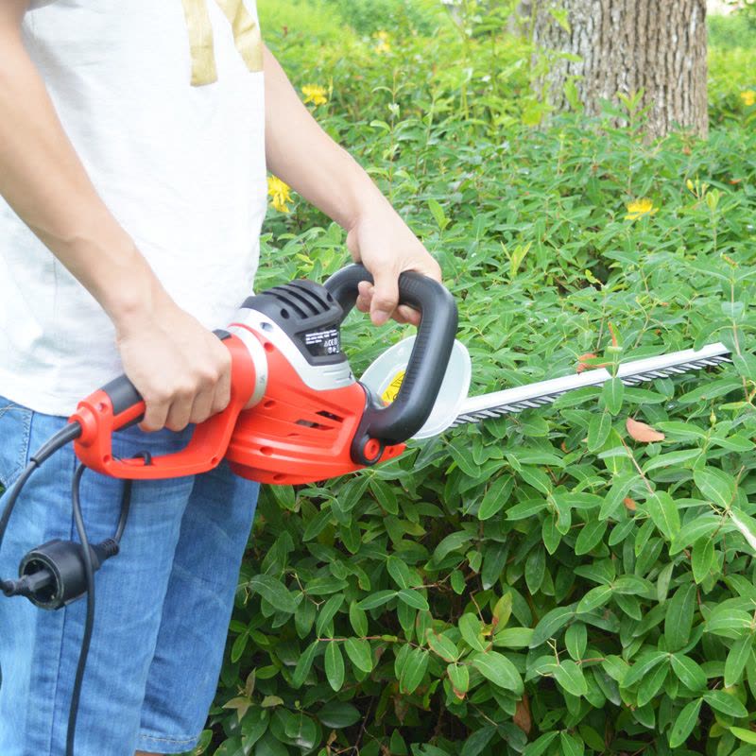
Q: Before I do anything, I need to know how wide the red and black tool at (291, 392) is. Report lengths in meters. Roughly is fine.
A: 0.18 meters
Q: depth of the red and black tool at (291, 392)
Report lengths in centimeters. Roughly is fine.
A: 149 centimeters
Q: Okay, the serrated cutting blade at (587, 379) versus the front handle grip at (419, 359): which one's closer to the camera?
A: The front handle grip
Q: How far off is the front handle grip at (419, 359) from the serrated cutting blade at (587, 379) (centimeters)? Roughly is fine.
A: 37 centimeters
